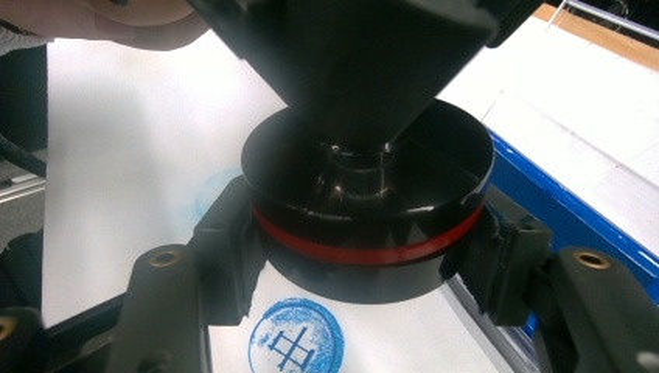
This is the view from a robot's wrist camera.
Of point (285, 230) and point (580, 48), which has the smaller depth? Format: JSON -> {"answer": "point (285, 230)"}
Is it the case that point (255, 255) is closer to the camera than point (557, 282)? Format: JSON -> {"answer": false}
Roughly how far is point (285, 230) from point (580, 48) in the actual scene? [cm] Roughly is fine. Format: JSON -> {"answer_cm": 40}
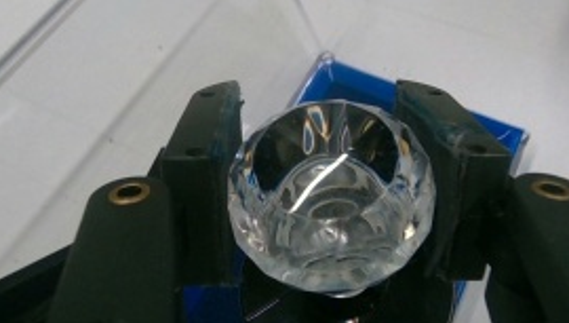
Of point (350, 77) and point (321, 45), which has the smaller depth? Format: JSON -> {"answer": "point (350, 77)"}
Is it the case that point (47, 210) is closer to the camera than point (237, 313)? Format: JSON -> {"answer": false}
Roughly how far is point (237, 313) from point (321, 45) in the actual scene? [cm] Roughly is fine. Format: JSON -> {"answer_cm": 13}
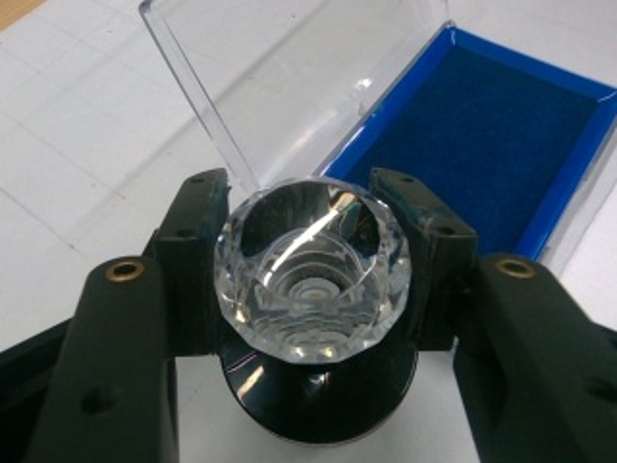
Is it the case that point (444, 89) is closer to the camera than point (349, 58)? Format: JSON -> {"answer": true}
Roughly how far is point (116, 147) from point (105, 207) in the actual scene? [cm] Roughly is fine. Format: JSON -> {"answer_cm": 3}
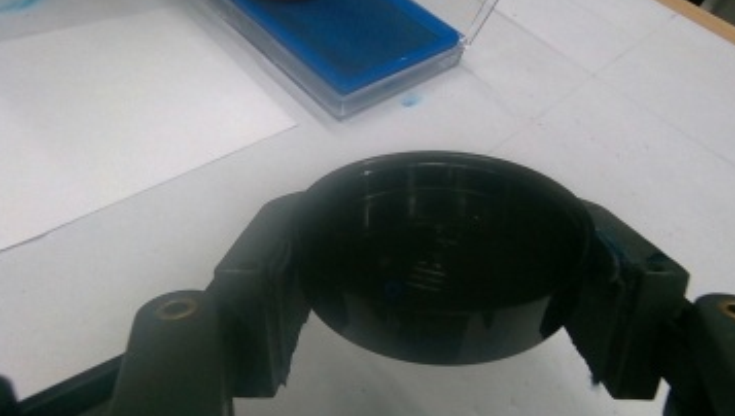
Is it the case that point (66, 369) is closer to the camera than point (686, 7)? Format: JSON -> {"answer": true}
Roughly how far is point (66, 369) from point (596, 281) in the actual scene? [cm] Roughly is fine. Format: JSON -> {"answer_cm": 14}
